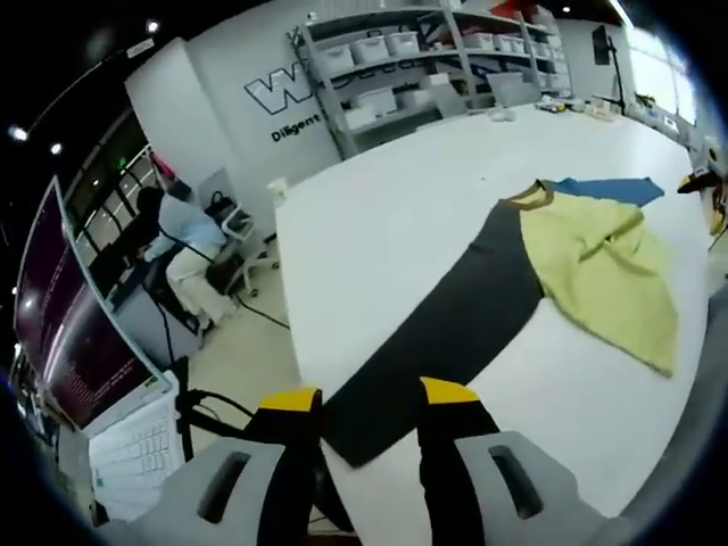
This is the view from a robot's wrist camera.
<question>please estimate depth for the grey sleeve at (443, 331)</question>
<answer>About 270 mm.</answer>
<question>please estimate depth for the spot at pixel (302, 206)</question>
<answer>About 700 mm.</answer>
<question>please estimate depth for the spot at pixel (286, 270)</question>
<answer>About 475 mm.</answer>
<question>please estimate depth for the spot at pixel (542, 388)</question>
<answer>About 177 mm.</answer>
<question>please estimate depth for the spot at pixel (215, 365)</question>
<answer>About 1392 mm.</answer>
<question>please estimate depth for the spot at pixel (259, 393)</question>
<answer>About 1154 mm.</answer>
